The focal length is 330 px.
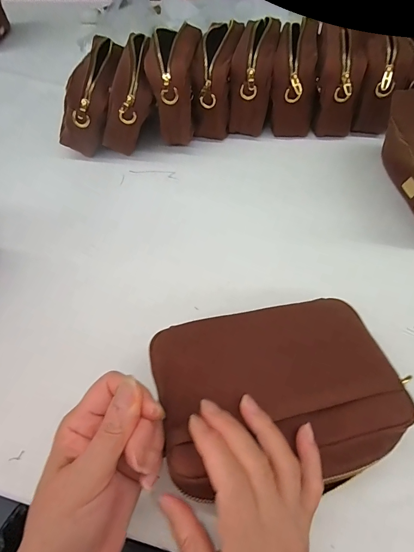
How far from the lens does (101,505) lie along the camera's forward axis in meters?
0.18

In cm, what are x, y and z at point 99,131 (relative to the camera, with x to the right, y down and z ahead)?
(-16.8, -22.5, 51.1)

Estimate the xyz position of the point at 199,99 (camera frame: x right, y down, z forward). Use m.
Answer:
(-0.011, -0.268, 0.498)

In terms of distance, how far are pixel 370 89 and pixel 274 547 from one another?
0.56 meters

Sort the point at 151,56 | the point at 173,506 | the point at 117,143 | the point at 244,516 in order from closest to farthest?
the point at 244,516 → the point at 173,506 → the point at 151,56 → the point at 117,143

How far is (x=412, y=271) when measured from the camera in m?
0.39

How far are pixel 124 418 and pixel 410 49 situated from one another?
583 millimetres

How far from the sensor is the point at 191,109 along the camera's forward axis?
509mm

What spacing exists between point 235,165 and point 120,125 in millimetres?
187

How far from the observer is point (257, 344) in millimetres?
265

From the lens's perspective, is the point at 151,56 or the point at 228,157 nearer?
the point at 151,56

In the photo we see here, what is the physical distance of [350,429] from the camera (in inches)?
8.95

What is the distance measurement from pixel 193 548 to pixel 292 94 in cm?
54.2

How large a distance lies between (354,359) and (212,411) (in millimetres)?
123

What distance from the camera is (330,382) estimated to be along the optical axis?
0.812ft

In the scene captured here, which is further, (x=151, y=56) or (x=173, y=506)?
(x=151, y=56)

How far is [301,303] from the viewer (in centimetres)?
29.7

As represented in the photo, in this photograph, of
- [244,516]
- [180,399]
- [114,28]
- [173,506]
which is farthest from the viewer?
[114,28]

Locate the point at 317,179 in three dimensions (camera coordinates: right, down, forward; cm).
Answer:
(17.2, -15.0, 51.0)

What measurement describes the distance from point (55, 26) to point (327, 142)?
1088 mm

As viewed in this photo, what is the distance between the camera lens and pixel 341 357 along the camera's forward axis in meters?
0.26

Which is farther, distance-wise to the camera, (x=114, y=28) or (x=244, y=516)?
(x=114, y=28)

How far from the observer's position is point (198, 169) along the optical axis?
522 millimetres
